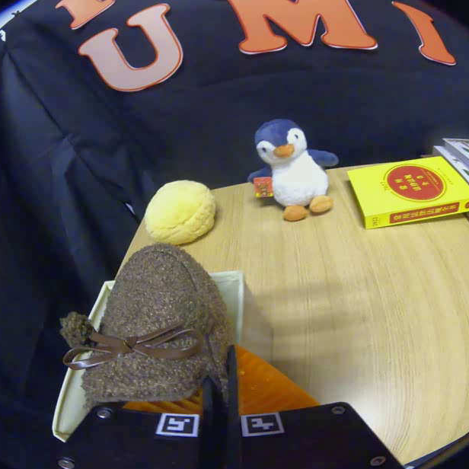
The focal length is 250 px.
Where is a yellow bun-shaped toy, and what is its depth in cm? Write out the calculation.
Location: (180, 212)
Endpoints: (147, 207), (214, 218)
Span in the image = √((214 - 147)² + (218 - 207)²) = 68 px
Real span ≈ 14.6 cm
Distance = focal length · real span / span in the image = 250 · 14.6 / 68 = 53.7 cm
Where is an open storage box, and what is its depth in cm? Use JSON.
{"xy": [236, 291], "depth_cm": 22.9}
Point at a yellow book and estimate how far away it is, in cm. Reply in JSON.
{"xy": [411, 189], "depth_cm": 38.3}
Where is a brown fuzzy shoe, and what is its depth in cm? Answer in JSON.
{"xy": [157, 323], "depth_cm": 13.1}
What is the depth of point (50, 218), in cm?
69.9
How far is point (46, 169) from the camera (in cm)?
65.3
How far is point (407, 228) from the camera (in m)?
0.385
